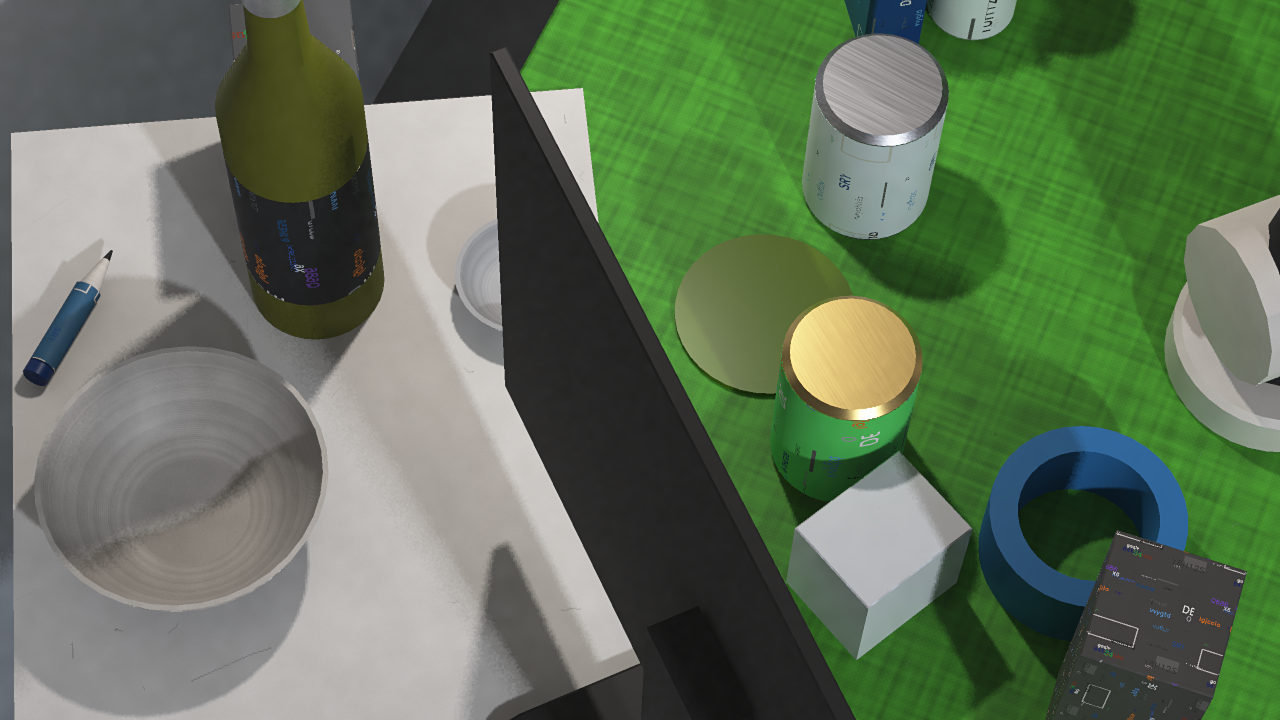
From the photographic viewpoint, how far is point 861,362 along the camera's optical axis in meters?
1.491

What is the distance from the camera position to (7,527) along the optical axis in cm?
219.9

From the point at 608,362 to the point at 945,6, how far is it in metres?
0.545

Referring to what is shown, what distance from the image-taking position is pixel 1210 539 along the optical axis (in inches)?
61.75

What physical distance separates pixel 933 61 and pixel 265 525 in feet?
1.468

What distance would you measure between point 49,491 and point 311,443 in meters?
0.141

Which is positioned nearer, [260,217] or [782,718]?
[782,718]

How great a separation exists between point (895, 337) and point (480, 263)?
0.263 meters

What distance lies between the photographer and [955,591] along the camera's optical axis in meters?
1.551

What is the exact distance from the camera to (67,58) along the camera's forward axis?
6.469 feet

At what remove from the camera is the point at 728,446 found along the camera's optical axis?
1.589m

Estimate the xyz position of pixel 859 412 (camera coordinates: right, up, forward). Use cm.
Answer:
(11.4, -2.7, 147.8)

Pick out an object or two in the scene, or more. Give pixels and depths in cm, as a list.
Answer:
- can [843,393]: 148.2 cm
- marker [66,325]: 159.6 cm

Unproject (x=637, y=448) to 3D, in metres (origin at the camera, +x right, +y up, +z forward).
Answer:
(-0.001, -0.039, 1.244)

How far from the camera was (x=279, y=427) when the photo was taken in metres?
1.559

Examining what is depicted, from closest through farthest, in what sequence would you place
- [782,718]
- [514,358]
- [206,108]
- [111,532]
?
[782,718], [514,358], [111,532], [206,108]

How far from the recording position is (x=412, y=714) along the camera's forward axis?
1509 millimetres

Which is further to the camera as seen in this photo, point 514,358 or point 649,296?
point 649,296
